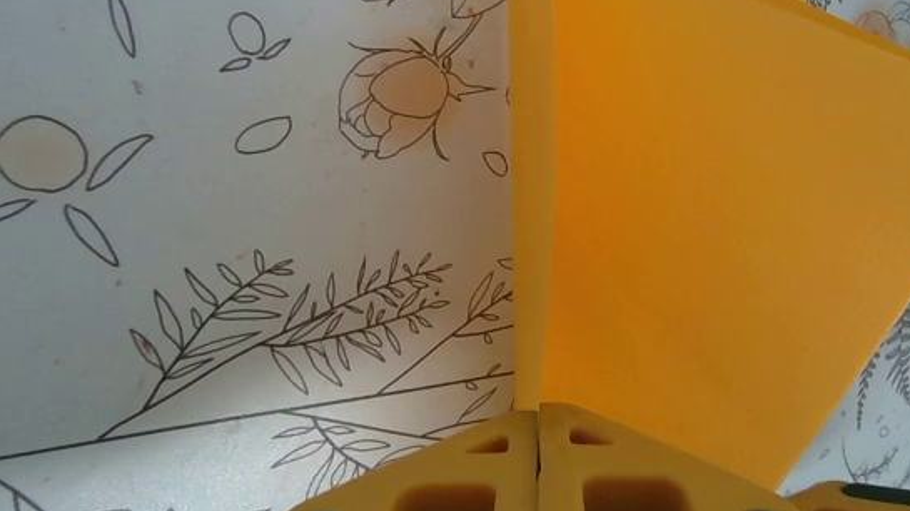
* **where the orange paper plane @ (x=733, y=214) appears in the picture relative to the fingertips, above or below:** above
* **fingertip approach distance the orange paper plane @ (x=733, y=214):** 3 centimetres
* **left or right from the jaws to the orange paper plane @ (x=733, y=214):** right
